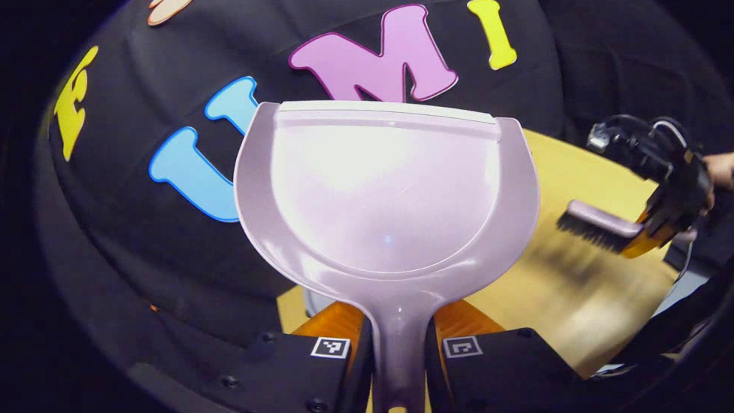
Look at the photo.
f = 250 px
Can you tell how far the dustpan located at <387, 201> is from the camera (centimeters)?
14.9 centimeters
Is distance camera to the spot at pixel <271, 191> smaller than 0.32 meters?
Yes
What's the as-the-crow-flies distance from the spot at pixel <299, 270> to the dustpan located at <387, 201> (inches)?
2.8 inches
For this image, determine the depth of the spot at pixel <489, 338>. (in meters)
0.069 meters
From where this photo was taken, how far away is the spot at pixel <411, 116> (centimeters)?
15.1 centimeters
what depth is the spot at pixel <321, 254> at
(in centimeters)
14.4 centimeters
